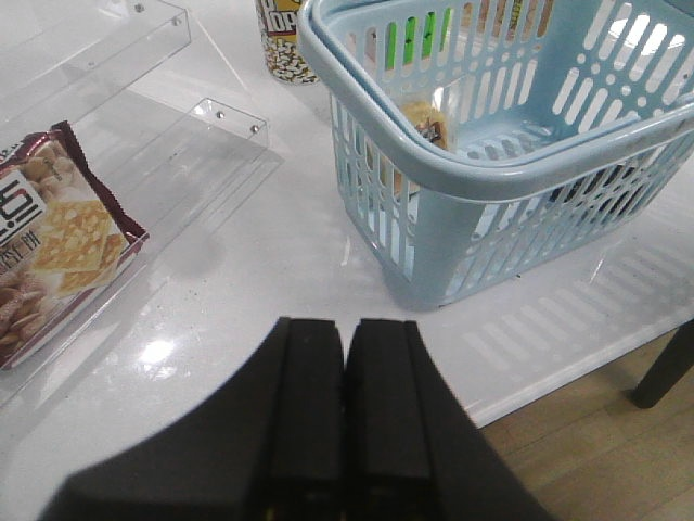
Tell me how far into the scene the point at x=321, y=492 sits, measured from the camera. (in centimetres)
about 6.9 cm

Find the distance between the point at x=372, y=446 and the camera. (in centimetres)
about 7.4 cm

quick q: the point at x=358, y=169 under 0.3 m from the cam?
no

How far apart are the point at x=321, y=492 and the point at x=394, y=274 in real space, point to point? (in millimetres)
about 380 mm

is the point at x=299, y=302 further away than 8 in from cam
yes

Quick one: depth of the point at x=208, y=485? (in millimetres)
about 61 mm

